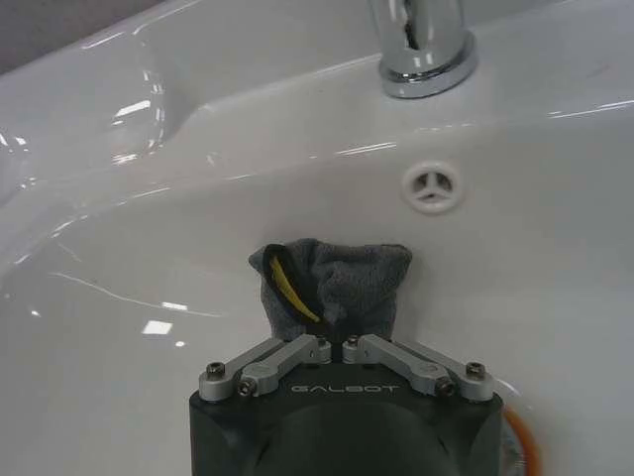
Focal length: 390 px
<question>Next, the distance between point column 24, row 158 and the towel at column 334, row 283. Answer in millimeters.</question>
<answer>~301 mm.</answer>
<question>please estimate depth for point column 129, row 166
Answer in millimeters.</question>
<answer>~280 mm.</answer>
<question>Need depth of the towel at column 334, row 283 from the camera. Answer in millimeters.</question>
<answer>~212 mm.</answer>
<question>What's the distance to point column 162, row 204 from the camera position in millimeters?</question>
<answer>~242 mm.</answer>
